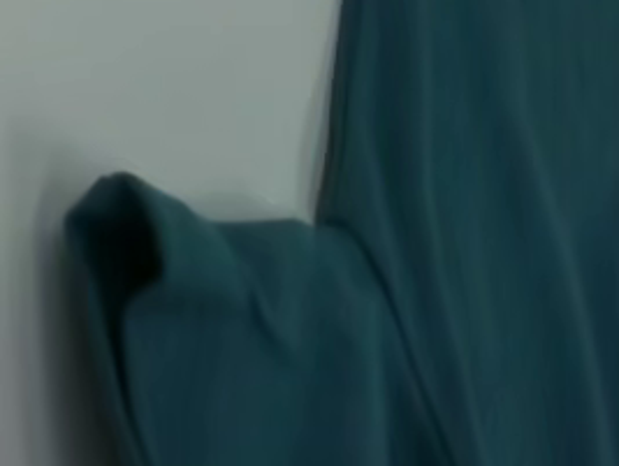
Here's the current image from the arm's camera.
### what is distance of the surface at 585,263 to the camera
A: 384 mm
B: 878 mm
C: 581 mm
A

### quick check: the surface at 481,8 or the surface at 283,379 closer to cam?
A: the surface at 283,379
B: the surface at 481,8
A

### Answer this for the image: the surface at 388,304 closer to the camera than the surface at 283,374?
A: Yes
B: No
B

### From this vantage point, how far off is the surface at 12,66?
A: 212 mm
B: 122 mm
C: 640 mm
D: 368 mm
A

